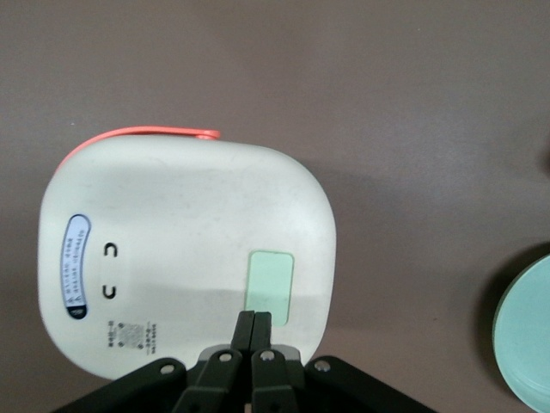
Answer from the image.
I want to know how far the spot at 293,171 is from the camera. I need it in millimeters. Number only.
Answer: 197
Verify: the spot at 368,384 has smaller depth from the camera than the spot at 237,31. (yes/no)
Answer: yes
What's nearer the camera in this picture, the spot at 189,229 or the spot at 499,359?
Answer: spot at 189,229
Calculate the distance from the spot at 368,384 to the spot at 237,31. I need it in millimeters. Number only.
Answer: 356
